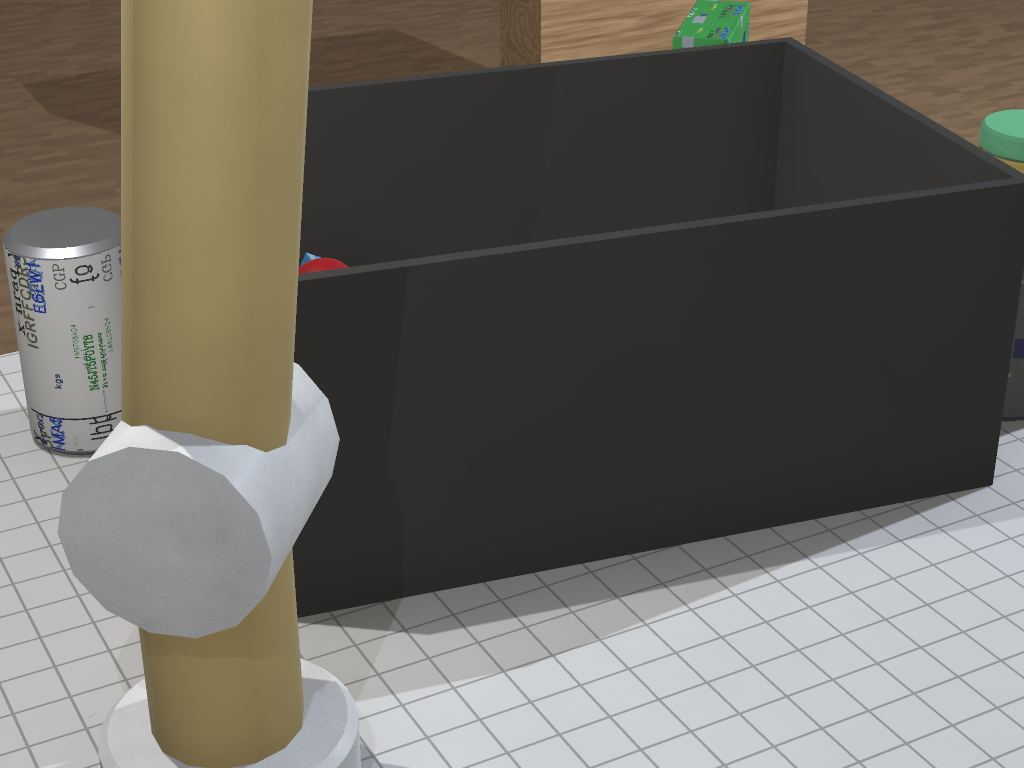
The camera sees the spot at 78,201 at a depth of 295 centimeters.
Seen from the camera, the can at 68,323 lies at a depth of 90 centimeters.
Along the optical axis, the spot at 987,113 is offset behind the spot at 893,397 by 247 centimeters.
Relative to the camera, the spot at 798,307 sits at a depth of 82 centimeters.
